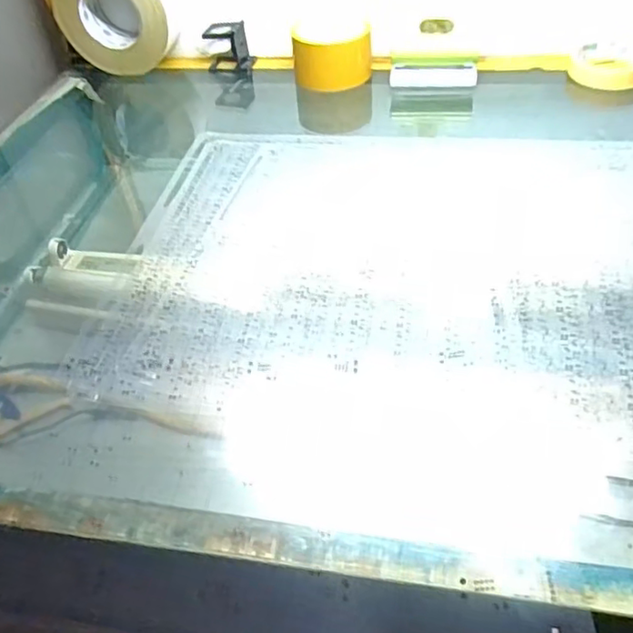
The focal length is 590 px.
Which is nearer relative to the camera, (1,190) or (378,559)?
(378,559)

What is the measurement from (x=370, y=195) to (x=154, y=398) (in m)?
0.28

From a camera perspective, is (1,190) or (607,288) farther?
(1,190)

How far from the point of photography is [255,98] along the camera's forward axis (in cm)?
83.4

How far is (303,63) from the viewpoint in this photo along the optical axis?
0.70 meters

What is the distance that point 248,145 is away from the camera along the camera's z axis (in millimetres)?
619

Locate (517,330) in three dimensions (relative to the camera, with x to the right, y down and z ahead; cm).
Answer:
(13.8, 1.0, 40.7)

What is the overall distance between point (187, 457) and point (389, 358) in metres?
0.14

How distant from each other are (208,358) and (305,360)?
68 mm

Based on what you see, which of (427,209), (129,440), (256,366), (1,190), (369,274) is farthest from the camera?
(1,190)

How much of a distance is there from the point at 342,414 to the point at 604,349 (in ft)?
0.59

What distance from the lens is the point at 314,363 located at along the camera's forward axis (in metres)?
0.40

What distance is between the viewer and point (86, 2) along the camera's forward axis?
743mm

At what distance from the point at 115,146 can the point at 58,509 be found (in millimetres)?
693

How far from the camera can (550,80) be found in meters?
0.72

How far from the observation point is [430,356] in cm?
39.2

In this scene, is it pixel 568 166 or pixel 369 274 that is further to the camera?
pixel 568 166

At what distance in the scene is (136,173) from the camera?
95.5cm

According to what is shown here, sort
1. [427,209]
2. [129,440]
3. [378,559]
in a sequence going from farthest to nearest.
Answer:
1. [427,209]
2. [129,440]
3. [378,559]

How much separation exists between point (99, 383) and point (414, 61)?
0.53 m

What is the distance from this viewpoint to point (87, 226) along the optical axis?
0.85 m

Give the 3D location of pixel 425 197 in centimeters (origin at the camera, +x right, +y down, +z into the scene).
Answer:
(9.9, -10.9, 54.0)

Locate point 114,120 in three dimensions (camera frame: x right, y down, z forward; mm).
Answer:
(-301, -292, 879)
